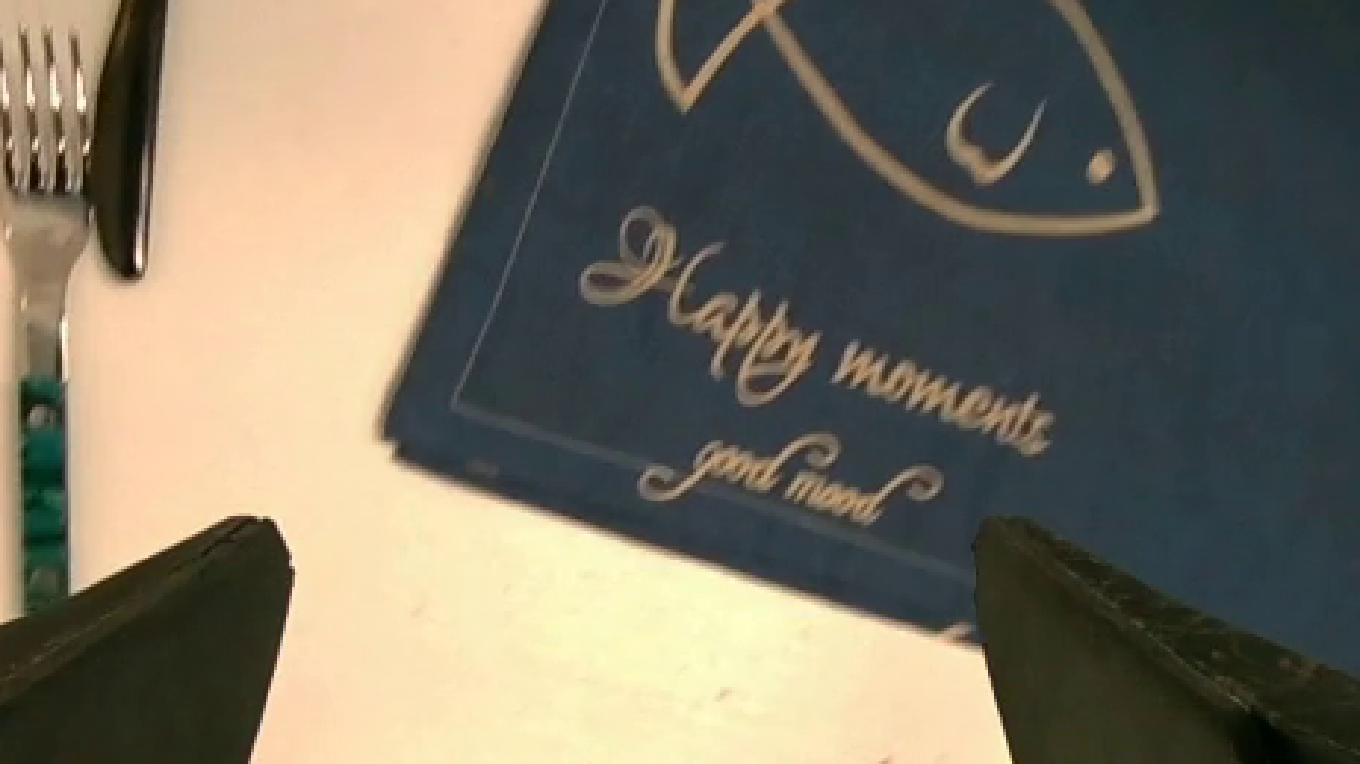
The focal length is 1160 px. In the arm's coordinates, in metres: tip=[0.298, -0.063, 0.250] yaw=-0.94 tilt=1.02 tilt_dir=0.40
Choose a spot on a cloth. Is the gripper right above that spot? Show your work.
Cloth: pixel (980, 148)
Going straight down, the gripper lands at: (400, 532)
Offset right in the picture ≈ 0.216 m
Offset up in the picture ≈ 0.145 m
Picture right, in the arm's axes = (cos(yaw), sin(yaw)) = (cos(-0.94), sin(-0.94)) = (0.590, -0.808)
Picture up, in the arm's axes = (-sin(yaw), cos(yaw)) = (0.808, 0.590)
Move = offset right × picture right + offset up × picture up = 0.216 × (0.590, -0.808) + 0.145 × (0.808, 0.590) = (0.245, -0.089) m
New position = tip + move = (0.298, -0.063) + (0.245, -0.089) = (0.543, -0.152) m
Distance to move = √(0.245² + (-0.089)²) = 0.261 m
Lined up (within 0.02 m)? 0.261 ≥ 0.02, so no
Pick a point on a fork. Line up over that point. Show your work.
Fork: pixel (45, 116)
Going straight down, the gripper lands at: (400, 532)
Offset right in the picture ≈ -0.107 m
Offset up in the picture ≈ 0.124 m
Picture right, in the arm's axes = (cos(yaw), sin(yaw)) = (cos(-0.94), sin(-0.94)) = (0.590, -0.808)
Picture up, in the arm's axes = (-sin(yaw), cos(yaw)) = (0.808, 0.590)
Move = offset right × picture right + offset up × picture up = -0.107 × (0.590, -0.808) + 0.124 × (0.808, 0.590) = (0.037, 0.160) m
New position = tip + move = (0.298, -0.063) + (0.037, 0.160) = (0.335, 0.097) m
Distance to move = √(0.037² + 0.160²) = 0.164 m
Lined up to begin with (within 0.02 m)? 0.164 ≥ 0.02, so no
